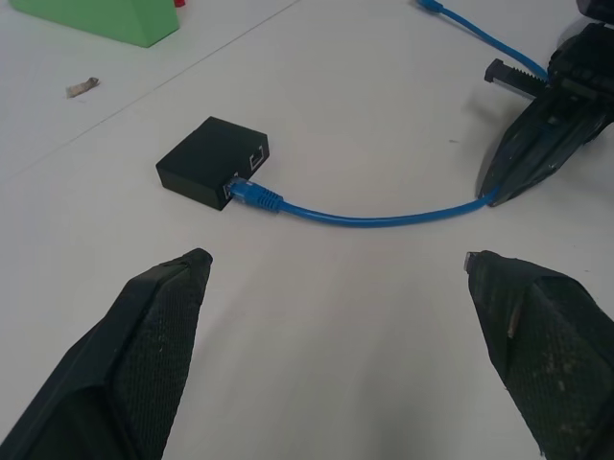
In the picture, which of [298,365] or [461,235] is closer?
[298,365]

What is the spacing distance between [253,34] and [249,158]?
192 millimetres

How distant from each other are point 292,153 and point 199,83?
0.381 ft

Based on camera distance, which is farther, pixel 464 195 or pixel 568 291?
pixel 464 195

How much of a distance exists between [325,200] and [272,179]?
36mm

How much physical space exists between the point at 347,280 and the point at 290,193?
6.8 cm

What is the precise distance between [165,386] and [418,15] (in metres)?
0.408

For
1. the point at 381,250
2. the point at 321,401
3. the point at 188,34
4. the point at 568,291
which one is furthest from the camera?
the point at 188,34

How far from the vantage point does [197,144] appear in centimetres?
22.7

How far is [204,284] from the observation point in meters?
0.102

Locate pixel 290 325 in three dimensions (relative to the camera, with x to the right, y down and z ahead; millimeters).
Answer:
(-7, 42, 172)

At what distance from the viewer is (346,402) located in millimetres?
148

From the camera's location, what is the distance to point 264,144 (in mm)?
232

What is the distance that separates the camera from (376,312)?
0.172 metres

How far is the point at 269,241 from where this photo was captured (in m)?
0.203

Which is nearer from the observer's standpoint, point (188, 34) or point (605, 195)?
point (605, 195)

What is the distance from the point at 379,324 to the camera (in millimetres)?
167

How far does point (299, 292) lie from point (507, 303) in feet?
0.371

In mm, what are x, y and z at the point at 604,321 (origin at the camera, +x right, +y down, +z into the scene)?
(50, 15, 63)

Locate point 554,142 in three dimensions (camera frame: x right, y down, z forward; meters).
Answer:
(0.137, -0.050, 0.205)

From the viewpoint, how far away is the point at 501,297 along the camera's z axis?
0.083 m

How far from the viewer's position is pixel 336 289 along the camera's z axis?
183 mm

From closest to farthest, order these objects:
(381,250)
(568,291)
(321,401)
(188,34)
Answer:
(568,291) → (321,401) → (381,250) → (188,34)
